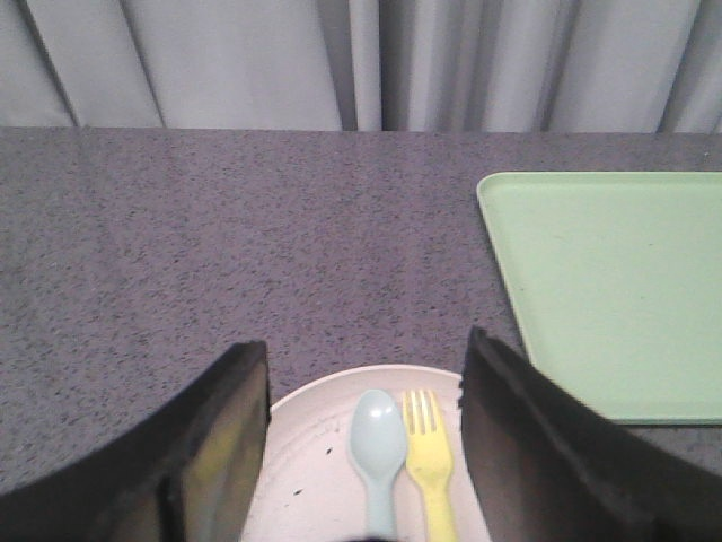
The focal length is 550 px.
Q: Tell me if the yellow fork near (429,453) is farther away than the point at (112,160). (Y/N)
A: N
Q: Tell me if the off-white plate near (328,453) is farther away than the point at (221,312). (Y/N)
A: N
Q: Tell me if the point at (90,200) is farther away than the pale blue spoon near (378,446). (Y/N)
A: Y
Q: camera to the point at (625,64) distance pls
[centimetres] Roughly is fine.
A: 58 cm
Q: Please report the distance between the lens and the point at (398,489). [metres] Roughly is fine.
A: 0.30 m
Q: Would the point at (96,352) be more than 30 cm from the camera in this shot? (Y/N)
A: Y
